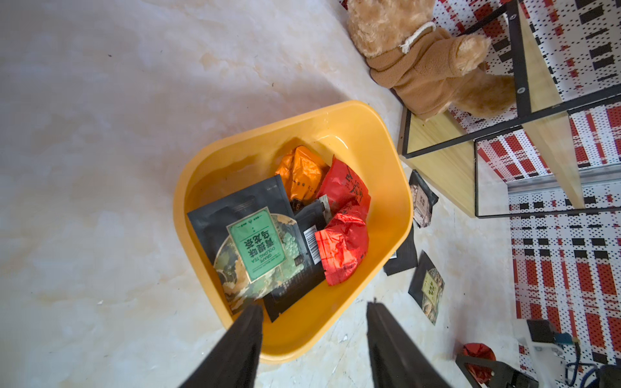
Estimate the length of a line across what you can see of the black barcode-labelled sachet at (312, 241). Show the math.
Real span ~ 3.6 cm
Edges: (309, 227), (318, 263)
Span in pixels = sqrt((318 - 309)**2 + (263 - 227)**2) = 37 px
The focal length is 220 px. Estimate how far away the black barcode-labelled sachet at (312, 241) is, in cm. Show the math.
Distance from the camera = focal length * real span / span in pixels = 220 * 3.6 / 37 = 21.4 cm
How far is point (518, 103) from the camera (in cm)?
25.8
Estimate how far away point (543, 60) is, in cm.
36.7
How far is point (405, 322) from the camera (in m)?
0.34
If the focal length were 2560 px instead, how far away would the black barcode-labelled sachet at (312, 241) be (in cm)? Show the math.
Distance from the camera = focal length * real span / span in pixels = 2560 * 3.6 / 37 = 249.1 cm
